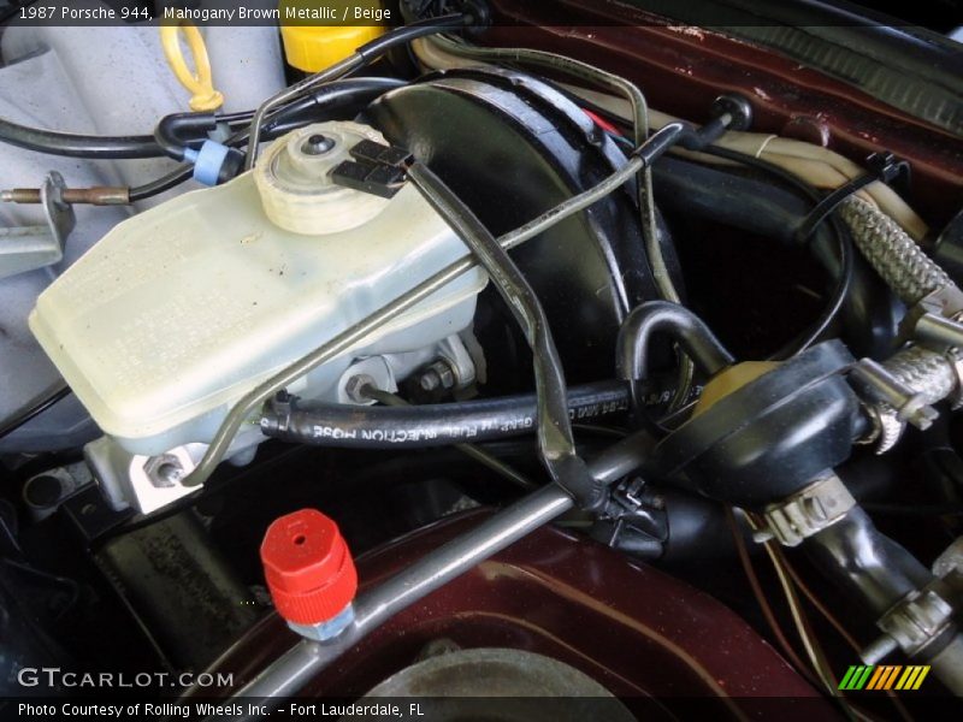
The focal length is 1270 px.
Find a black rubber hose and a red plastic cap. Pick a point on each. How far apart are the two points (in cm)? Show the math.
Black rubber hose: pixel (433, 421), depth ~ 49.2 cm
Red plastic cap: pixel (308, 567), depth ~ 41.8 cm
Offset across the image ~ 5.9 cm
Depth offset = 49.2 - 41.8 = 7.4 cm
Total distance = sqrt(offset across the image**2 + depth offset**2) = sqrt(5.9**2 + 7.4**2) = 9.5 cm
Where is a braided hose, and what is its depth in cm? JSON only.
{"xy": [892, 252], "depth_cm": 52.3}
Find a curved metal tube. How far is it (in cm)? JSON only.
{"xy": [677, 330], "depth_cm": 48.9}
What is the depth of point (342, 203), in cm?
50.2
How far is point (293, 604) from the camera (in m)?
0.424
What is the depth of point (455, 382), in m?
0.588
